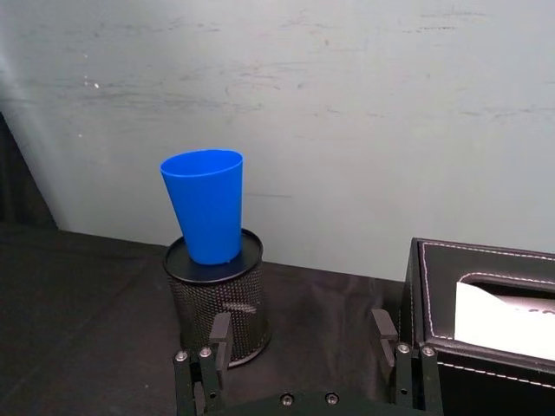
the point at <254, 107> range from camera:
66 cm.
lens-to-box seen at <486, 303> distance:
22 cm.
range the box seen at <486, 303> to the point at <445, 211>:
47 cm.
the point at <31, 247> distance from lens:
49 cm.
